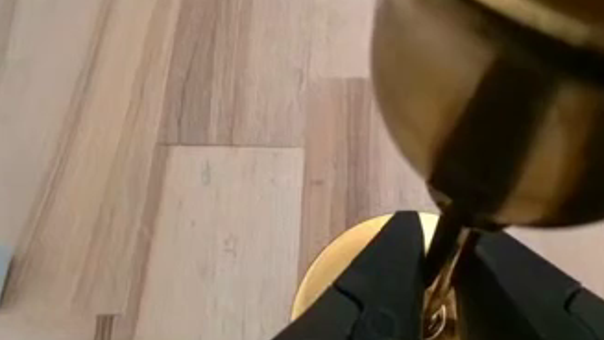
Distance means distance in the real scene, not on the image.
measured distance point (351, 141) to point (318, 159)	12 millimetres
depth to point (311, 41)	206 millimetres
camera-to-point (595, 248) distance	171 millimetres
